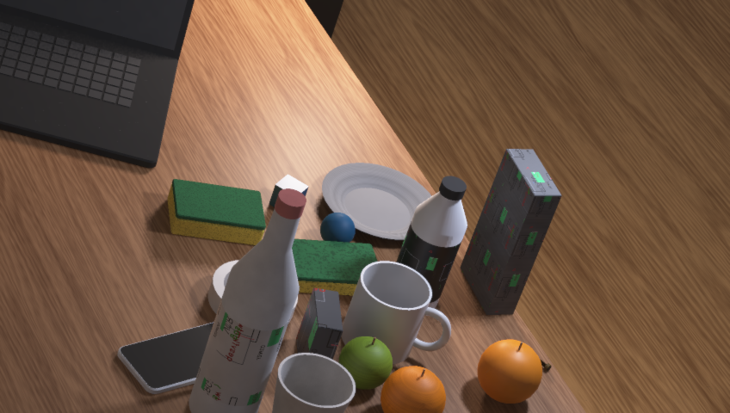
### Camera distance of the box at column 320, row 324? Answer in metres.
2.85 m

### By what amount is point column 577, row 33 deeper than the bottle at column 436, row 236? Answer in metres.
2.15 m

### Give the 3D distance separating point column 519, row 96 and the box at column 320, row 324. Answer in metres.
2.09 m

